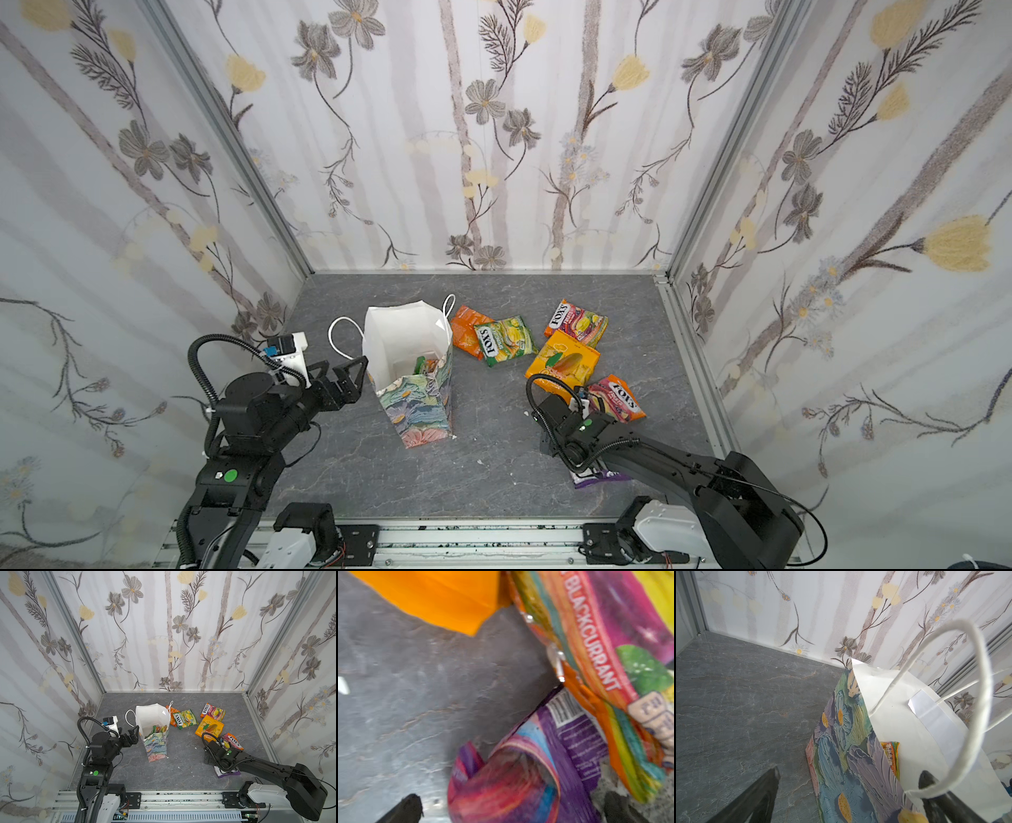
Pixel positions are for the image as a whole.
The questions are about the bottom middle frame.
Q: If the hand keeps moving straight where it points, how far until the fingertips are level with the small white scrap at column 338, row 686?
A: 0.046m
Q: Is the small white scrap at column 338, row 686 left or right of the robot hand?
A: Left
